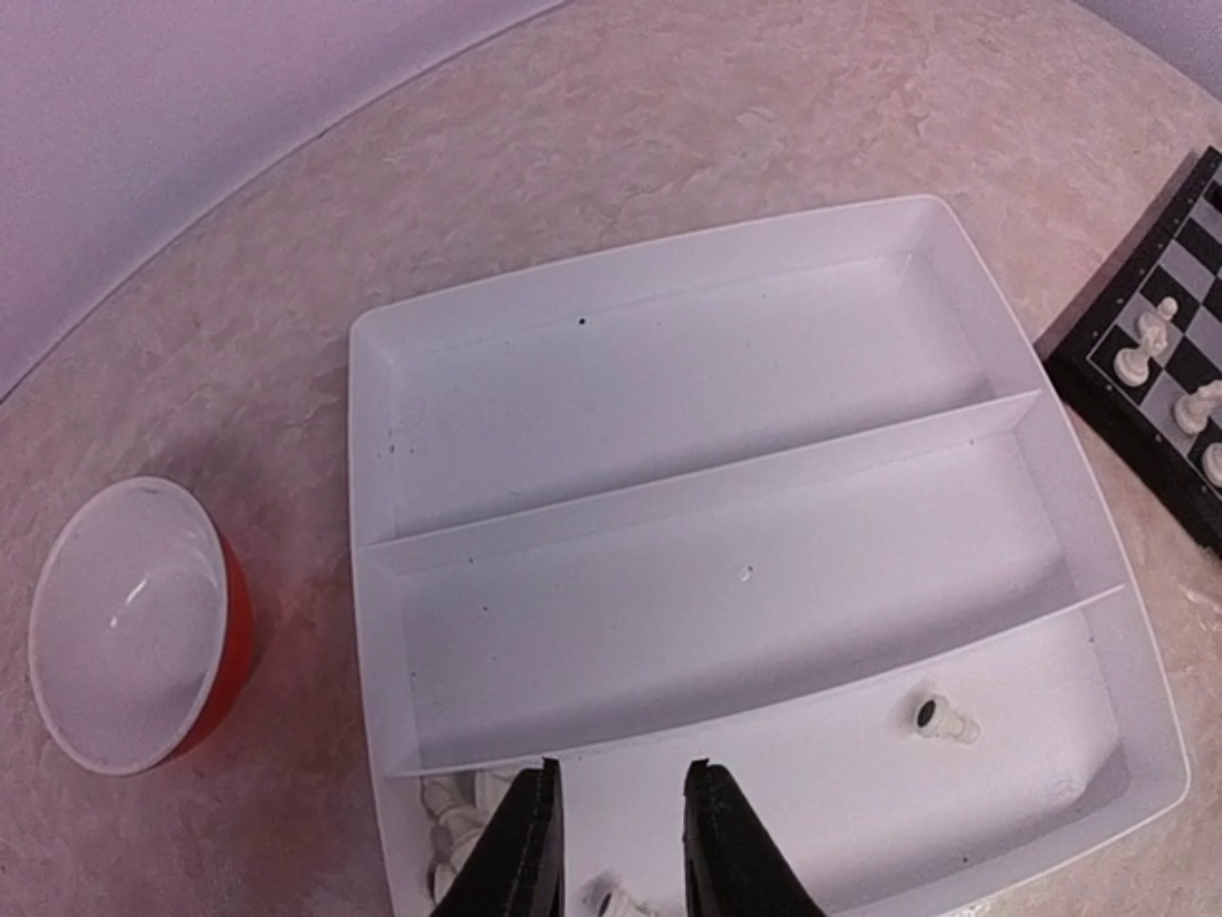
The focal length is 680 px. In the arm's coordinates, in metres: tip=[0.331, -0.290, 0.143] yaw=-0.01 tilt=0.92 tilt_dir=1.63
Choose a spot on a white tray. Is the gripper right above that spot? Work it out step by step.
White tray: pixel (715, 495)
Going straight down, the gripper lands at: (660, 779)
Offset right in the picture ≈ 0.024 m
Offset up in the picture ≈ 0.099 m
Picture right, in the arm's axes = (cos(yaw), sin(yaw)) = (cos(-0.01), sin(-0.01)) = (1.000, -0.010)
Picture up, in the arm's axes = (-sin(yaw), cos(yaw)) = (0.010, 1.000)
Move = offset right * picture right + offset up * picture up = 0.024 * (1.000, -0.010) + 0.099 * (0.010, 1.000) = (0.025, 0.099) m
Target = tip + move = (0.331, -0.290) + (0.025, 0.099) = (0.356, -0.191) m
Length of the move = sqrt(0.025^2 + 0.099^2) = 0.102 m
Lined up (within 0.02 m)? 0.102 >= 0.02, so no
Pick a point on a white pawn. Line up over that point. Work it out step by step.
White pawn: pixel (1131, 363)
Going straight down, the gripper lands at: (660, 779)
Offset right in the picture ≈ 0.214 m
Offset up in the picture ≈ 0.137 m
Picture right, in the arm's axes = (cos(yaw), sin(yaw)) = (cos(-0.01), sin(-0.01)) = (1.000, -0.010)
Picture up, in the arm's axes = (-sin(yaw), cos(yaw)) = (0.010, 1.000)
Move = offset right * picture right + offset up * picture up = 0.214 * (1.000, -0.010) + 0.137 * (0.010, 1.000) = (0.215, 0.135) m
Target = tip + move = (0.331, -0.290) + (0.215, 0.135) = (0.546, -0.155) m
Length of the move = sqrt(0.215^2 + 0.135^2) = 0.254 m
Already lined up (within 0.02 m)? 0.254 >= 0.02, so no
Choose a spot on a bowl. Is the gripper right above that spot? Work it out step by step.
Bowl: pixel (142, 625)
Going straight down, the gripper lands at: (660, 779)
Offset right in the picture ≈ -0.219 m
Offset up in the picture ≈ 0.048 m
Picture right, in the arm's axes = (cos(yaw), sin(yaw)) = (cos(-0.01), sin(-0.01)) = (1.000, -0.010)
Picture up, in the arm's axes = (-sin(yaw), cos(yaw)) = (0.010, 1.000)
Move = offset right * picture right + offset up * picture up = -0.219 * (1.000, -0.010) + 0.048 * (0.010, 1.000) = (-0.219, 0.050) m
Target = tip + move = (0.331, -0.290) + (-0.219, 0.050) = (0.112, -0.240) m
Length of the move = sqrt((-0.219)^2 + 0.050^2) = 0.225 m
Lined up (within 0.02 m)? 0.225 >= 0.02, so no
